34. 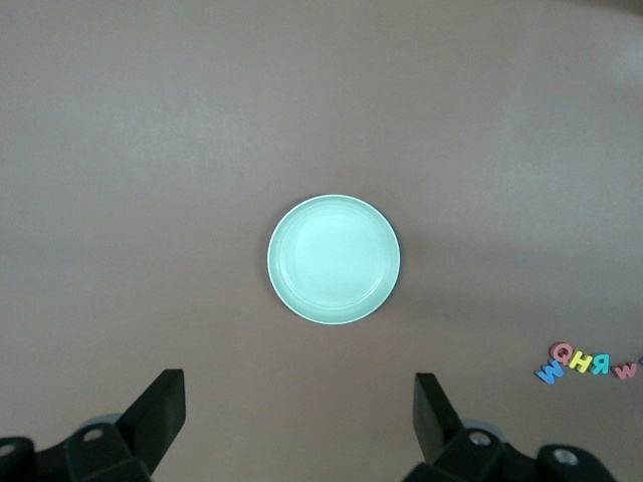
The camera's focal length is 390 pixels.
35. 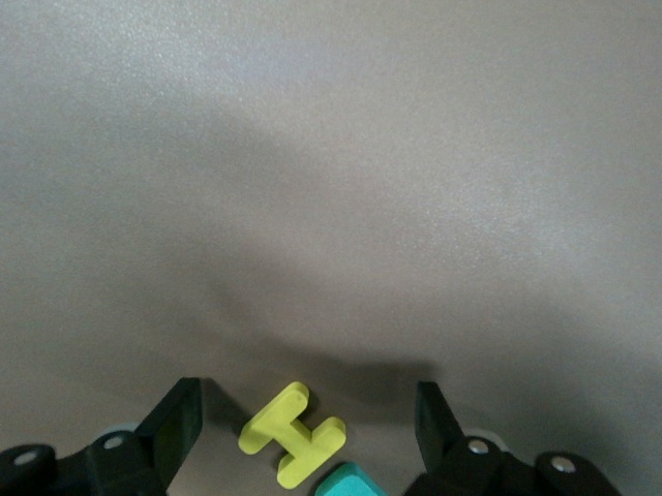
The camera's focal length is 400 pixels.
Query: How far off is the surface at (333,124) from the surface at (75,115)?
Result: approximately 8.7 cm
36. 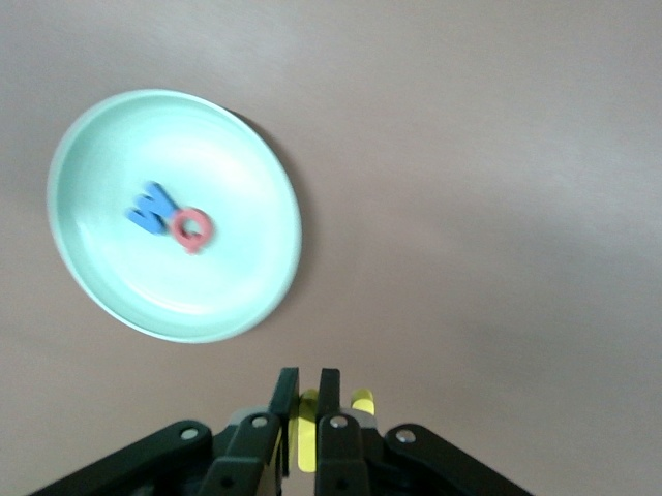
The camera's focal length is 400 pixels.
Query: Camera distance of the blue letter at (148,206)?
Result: approximately 32.4 cm
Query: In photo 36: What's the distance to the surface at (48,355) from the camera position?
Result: approximately 39.2 cm
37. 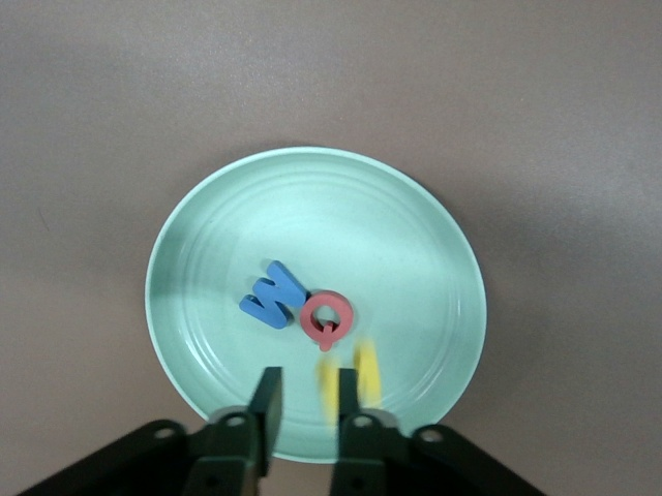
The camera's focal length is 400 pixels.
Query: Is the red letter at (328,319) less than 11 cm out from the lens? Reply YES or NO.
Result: NO
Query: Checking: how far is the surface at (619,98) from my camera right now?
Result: approximately 21.3 cm
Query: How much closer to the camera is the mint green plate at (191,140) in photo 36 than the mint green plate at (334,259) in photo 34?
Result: 29.8 cm
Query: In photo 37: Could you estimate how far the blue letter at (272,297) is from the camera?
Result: approximately 25.0 cm
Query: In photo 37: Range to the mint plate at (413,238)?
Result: approximately 23.7 cm
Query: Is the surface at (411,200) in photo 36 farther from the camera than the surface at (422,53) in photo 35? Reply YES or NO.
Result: YES
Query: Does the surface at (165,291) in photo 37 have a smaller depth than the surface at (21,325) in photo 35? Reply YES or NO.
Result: NO
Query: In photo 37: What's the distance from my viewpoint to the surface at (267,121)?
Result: approximately 23.2 cm
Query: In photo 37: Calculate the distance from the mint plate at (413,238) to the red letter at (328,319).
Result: approximately 7.5 cm
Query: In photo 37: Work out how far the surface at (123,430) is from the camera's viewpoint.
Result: approximately 30.3 cm
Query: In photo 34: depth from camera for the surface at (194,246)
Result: approximately 60.8 cm
